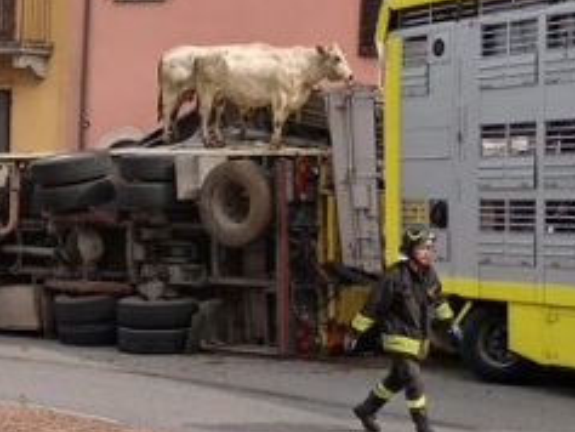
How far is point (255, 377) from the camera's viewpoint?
1614cm

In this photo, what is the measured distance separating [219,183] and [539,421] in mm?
5747

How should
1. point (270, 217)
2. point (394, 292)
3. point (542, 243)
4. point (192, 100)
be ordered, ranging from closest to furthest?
point (394, 292) → point (542, 243) → point (270, 217) → point (192, 100)

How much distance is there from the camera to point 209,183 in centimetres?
1784

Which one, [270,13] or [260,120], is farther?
[270,13]

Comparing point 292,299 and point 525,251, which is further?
point 292,299

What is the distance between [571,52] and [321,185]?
4.08 metres

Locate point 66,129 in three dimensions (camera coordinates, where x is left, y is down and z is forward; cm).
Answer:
(367, -144, 2628)

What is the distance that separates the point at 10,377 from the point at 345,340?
3.91 metres

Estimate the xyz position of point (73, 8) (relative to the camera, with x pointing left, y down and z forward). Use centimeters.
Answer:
(352, -342, 2606)

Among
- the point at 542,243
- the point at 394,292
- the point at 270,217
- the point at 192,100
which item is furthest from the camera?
the point at 192,100

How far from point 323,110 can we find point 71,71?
8.18 metres

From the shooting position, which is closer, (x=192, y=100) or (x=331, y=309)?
(x=331, y=309)

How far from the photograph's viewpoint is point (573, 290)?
14198mm

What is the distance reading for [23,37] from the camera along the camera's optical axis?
26262 millimetres

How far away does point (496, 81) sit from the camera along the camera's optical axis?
592 inches

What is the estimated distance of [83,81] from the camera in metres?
26.0

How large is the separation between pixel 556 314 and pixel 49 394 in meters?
4.63

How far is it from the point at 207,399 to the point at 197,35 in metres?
11.3

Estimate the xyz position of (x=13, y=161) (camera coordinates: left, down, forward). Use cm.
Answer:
(349, -70, 2002)

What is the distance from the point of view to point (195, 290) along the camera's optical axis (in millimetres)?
18569

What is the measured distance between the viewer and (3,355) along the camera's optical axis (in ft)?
59.7

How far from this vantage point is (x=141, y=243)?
61.8 ft
